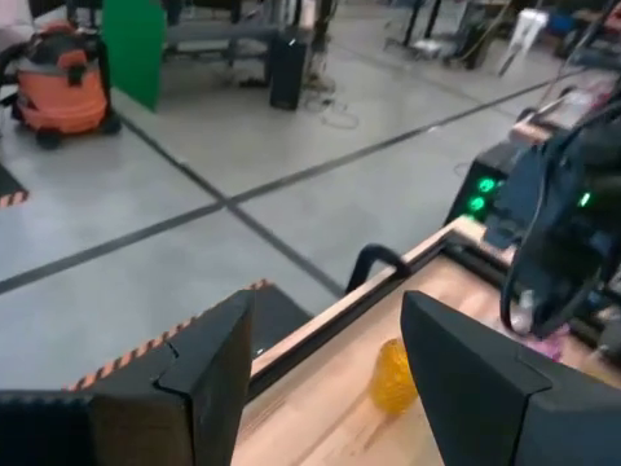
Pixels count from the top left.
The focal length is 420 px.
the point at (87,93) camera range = 2.54 metres
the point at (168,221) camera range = 2.17 metres
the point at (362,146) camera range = 3.41 metres
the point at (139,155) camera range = 2.63 metres
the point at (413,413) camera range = 0.56 metres
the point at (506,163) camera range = 2.23 metres
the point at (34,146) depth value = 2.47 metres
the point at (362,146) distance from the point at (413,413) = 3.01 metres
